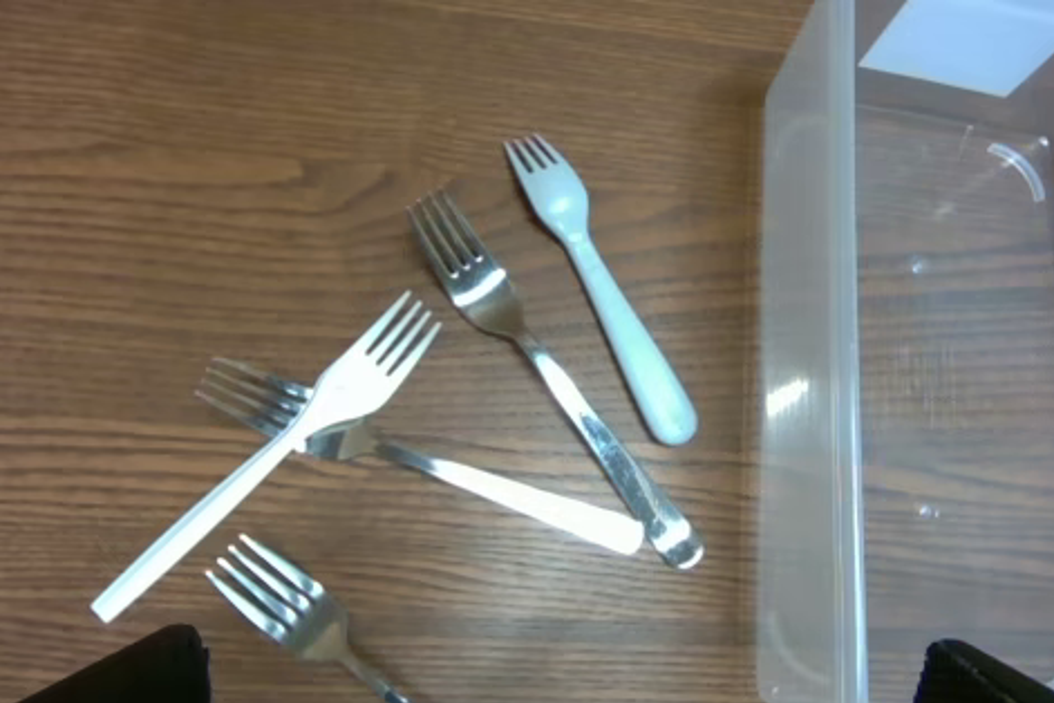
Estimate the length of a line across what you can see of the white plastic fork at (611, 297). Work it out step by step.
Physical size: about 15.7 cm
Edges: (527, 138), (686, 439)
Size in pixels = sqrt((686 - 527)^2 + (439 - 138)^2) = 340 px
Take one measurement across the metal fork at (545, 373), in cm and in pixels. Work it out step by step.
Physical size: about 19.8 cm
Edges: (417, 204), (690, 565)
Size in pixels = sqrt((690 - 417)^2 + (565 - 204)^2) = 453 px
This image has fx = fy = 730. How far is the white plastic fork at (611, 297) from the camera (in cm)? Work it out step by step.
Distance from the camera = focal length * physical size / size in pixels = 730 * 15.7 / 340 = 33.7 cm
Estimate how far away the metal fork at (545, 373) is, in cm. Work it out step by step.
Distance from the camera = focal length * physical size / size in pixels = 730 * 19.8 / 453 = 31.9 cm
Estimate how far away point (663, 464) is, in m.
0.316
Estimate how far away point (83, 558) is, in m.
0.274
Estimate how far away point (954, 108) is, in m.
0.369
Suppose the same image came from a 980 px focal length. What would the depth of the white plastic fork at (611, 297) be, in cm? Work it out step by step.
Distance from the camera = focal length * physical size / size in pixels = 980 * 15.7 / 340 = 45.3 cm
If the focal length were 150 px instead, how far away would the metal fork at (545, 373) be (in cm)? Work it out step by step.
Distance from the camera = focal length * physical size / size in pixels = 150 * 19.8 / 453 = 6.6 cm
